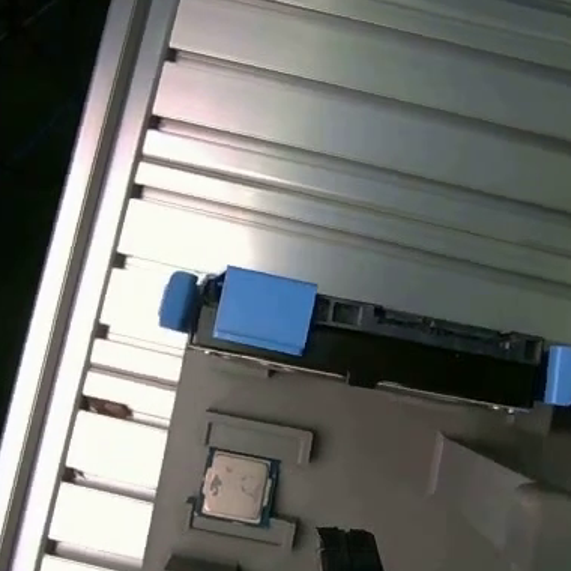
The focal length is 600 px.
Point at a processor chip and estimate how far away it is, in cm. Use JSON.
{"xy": [236, 487], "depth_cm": 30.6}
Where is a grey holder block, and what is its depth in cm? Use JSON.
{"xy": [263, 439], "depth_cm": 30.8}
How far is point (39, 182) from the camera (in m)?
1.13
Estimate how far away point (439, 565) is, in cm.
31.5
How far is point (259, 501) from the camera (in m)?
0.30
